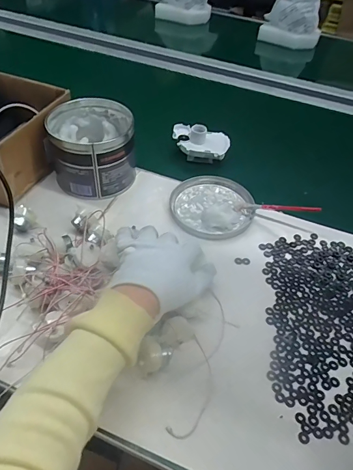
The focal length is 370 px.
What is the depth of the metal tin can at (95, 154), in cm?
57.8
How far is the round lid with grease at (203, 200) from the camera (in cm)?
57.5
